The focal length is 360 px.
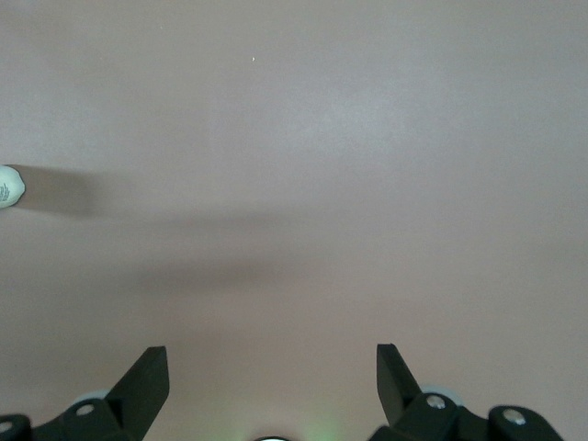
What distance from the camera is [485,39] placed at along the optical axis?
0.575 meters

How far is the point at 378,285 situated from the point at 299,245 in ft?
0.525

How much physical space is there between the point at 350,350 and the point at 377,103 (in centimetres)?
44.7

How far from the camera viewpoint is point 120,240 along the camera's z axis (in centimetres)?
62.5

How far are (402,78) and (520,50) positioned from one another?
197 millimetres

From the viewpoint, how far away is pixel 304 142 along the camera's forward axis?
0.600 m

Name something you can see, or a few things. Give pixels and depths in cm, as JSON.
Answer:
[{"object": "tube", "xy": [8, 186], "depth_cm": 56.5}]

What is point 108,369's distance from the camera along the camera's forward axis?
0.668 m

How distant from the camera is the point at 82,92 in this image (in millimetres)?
582

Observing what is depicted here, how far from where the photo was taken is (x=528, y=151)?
60.6 cm

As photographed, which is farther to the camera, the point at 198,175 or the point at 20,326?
the point at 20,326

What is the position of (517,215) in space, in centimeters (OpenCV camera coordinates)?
(39.3, -1.2, 62.5)

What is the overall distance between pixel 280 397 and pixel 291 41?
63.9 cm

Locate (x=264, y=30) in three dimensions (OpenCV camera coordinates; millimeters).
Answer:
(-52, -308, 569)

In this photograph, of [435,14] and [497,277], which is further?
[497,277]

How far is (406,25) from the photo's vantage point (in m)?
0.570

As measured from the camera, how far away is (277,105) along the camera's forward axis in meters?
0.589

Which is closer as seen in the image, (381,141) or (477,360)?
(381,141)
